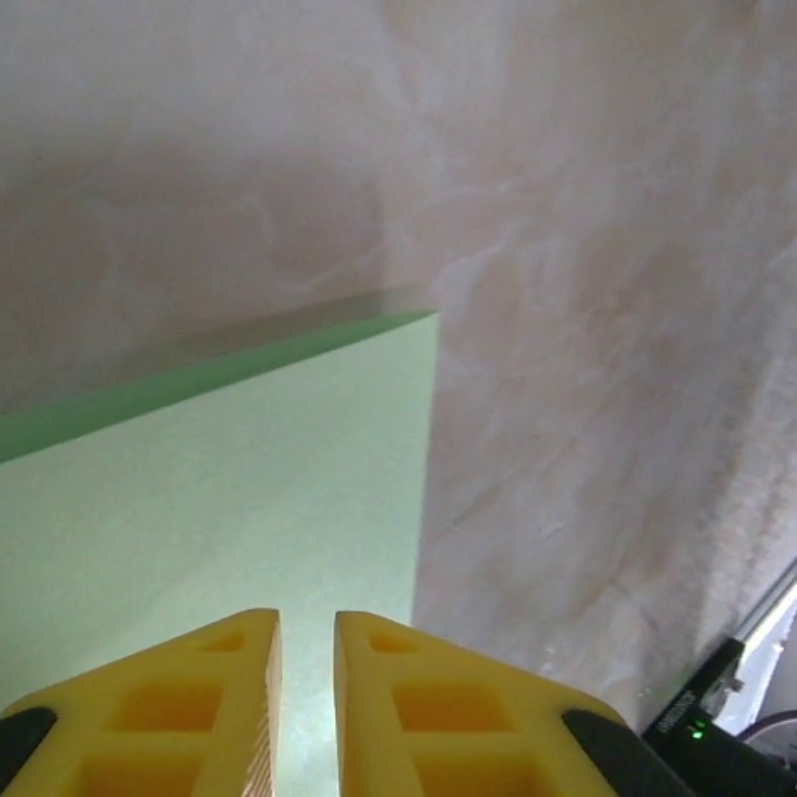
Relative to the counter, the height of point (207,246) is 0mm.
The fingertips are 28mm off the counter.
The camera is 83mm above the counter.
